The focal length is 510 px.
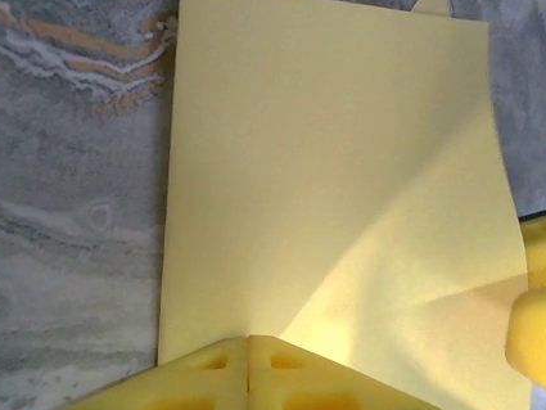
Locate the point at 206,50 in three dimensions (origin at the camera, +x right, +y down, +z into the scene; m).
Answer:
(-0.009, -0.022, 0.069)

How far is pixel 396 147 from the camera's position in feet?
0.35

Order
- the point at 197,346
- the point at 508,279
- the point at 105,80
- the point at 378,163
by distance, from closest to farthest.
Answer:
the point at 105,80
the point at 197,346
the point at 378,163
the point at 508,279

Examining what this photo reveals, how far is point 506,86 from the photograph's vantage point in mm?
158

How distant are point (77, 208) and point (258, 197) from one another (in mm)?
31

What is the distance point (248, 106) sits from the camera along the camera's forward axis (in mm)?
77

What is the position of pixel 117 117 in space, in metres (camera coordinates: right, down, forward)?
(-0.020, -0.011, 0.063)

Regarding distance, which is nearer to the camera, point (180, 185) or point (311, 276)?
point (180, 185)

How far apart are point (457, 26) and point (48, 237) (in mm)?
105

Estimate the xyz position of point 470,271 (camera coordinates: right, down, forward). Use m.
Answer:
(0.049, 0.016, 0.129)

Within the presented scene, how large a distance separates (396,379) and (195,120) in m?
0.09

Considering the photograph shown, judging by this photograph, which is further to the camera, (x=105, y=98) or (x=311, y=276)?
(x=311, y=276)

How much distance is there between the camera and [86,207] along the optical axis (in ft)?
0.21

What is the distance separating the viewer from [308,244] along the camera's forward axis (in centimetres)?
9.5

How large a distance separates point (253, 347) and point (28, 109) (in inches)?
2.06

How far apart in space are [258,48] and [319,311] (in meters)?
0.05

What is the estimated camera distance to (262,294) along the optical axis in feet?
0.29

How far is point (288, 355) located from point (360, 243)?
1.26 inches

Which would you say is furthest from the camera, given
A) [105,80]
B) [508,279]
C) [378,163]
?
[508,279]

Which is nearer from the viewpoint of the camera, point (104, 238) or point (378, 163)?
point (104, 238)

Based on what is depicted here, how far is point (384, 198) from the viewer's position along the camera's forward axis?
108 mm

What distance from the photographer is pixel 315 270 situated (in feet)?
0.32

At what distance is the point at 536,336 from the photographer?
105 mm
